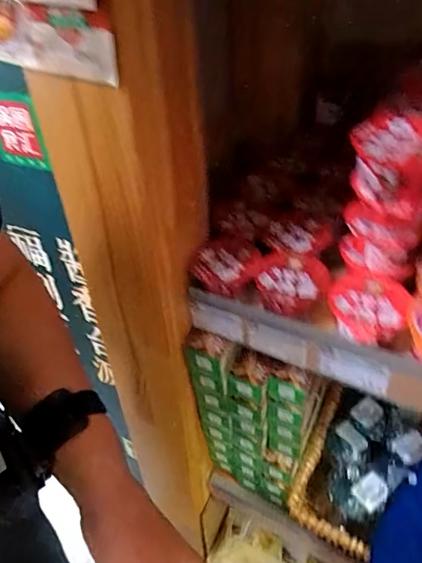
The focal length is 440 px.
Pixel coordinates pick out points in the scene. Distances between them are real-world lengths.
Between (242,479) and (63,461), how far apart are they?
0.44 meters

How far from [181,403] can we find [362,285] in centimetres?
27.2

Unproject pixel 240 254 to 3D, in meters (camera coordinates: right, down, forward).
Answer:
(0.030, -0.028, 0.456)

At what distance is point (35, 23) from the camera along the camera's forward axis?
29.0 centimetres

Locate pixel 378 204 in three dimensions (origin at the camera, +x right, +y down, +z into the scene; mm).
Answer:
(137, -64, 368)

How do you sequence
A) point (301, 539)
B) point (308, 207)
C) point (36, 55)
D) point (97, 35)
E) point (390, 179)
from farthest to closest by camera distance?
point (301, 539) → point (308, 207) → point (390, 179) → point (36, 55) → point (97, 35)

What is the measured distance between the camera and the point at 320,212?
48.3cm

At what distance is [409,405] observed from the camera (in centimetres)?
40.3

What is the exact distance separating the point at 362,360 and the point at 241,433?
23.9 cm

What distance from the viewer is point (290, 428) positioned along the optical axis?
548mm

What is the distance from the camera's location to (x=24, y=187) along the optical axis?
0.49 metres

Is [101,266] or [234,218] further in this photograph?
[234,218]

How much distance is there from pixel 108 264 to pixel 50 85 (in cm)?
17.2

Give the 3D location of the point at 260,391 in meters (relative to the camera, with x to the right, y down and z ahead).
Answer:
(0.055, 0.125, 0.512)

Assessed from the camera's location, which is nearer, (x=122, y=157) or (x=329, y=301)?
(x=122, y=157)

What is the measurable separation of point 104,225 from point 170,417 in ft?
0.95

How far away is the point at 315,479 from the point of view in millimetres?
668

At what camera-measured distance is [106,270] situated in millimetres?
438

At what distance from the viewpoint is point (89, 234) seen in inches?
16.45

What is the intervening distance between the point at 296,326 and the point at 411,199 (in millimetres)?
146

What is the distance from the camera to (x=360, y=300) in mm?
401

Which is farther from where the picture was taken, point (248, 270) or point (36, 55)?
point (248, 270)

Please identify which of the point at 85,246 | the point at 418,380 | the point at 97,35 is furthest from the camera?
the point at 85,246
